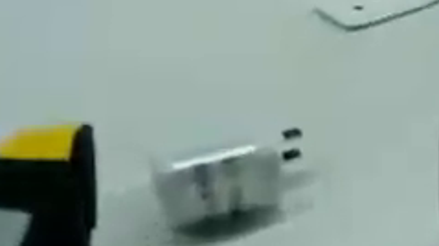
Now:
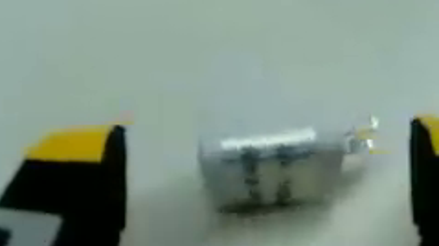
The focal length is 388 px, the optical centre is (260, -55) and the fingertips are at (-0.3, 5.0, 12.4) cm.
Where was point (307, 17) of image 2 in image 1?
[339, 69]
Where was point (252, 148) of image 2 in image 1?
[201, 165]
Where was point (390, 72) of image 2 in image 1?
[414, 122]
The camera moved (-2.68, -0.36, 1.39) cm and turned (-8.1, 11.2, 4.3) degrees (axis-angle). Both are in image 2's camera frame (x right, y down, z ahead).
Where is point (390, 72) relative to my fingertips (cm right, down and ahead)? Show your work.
Same point in image 1: (414, 122)
Lens distortion: too large to triangulate
Depth by eye ≈ 18.7 cm
Right of the camera ≈ 6.8 cm
Down from the camera ≈ 6.6 cm
Offset = (right, down, depth) - fingertips = (6.8, 6.6, 18.7) - (-0.3, 5.0, 12.4) = (7.1, 1.6, 6.3) cm
Would closing now pinch that exact spot? no
